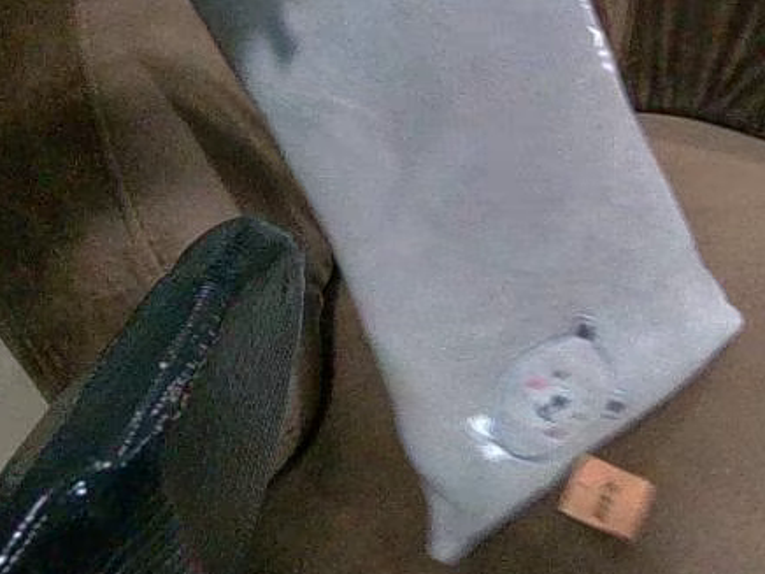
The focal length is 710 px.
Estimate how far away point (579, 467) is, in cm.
46.0
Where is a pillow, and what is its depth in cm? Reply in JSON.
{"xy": [469, 174], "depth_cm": 44.9}
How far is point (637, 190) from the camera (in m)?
0.492
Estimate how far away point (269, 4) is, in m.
0.405
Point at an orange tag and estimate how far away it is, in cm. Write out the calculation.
Pixel: (609, 497)
Edge pixels: (567, 481), (647, 516)
Apparent size = sqrt((647 - 567)**2 + (516 - 481)**2) = 87 px
True size ~ 5.4 cm
Distance = focal length * true size / apparent size = 710 * 5.4 / 87 = 44.1 cm
